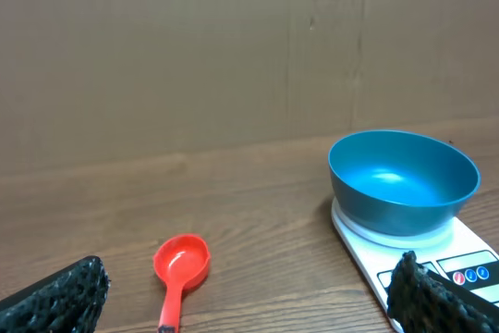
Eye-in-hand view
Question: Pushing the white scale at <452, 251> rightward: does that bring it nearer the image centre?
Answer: no

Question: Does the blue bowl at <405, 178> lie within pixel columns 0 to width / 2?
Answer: no

